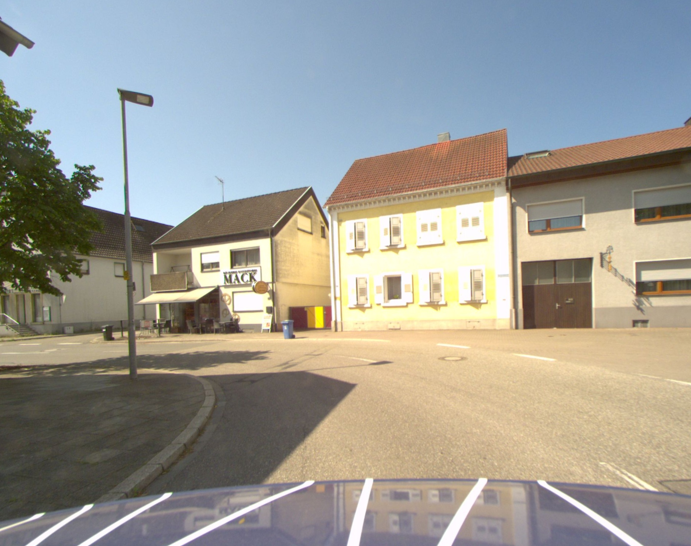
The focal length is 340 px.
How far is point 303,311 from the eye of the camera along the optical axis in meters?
21.9

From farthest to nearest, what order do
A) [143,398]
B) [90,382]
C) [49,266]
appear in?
[49,266] > [90,382] > [143,398]

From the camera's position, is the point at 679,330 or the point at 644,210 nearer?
the point at 679,330

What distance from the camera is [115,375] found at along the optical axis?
9.39 metres

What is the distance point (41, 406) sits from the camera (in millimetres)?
6006

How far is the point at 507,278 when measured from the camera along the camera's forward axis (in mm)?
15487

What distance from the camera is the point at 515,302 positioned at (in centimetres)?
1518

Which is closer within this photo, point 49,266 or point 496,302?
point 49,266

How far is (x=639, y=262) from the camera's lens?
13.3 m

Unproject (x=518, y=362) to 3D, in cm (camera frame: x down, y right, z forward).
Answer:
(226, 439, 799)

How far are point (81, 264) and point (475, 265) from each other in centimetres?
1573

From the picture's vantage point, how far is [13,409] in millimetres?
5925

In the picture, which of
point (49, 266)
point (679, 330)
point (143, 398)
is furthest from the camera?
point (679, 330)

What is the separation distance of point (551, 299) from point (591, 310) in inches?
65.4

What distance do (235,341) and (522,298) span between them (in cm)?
1472

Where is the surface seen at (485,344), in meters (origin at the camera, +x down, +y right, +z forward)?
(2.54, 4.95, 11.30)

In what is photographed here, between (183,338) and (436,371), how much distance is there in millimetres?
18055

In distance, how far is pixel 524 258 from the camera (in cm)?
1518

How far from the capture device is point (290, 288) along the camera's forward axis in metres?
22.7

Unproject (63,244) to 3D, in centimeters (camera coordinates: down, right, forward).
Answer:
(-80, -851, 1108)

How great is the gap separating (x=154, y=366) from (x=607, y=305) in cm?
1780

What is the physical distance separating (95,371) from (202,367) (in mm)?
2974

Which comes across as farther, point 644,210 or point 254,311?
point 254,311
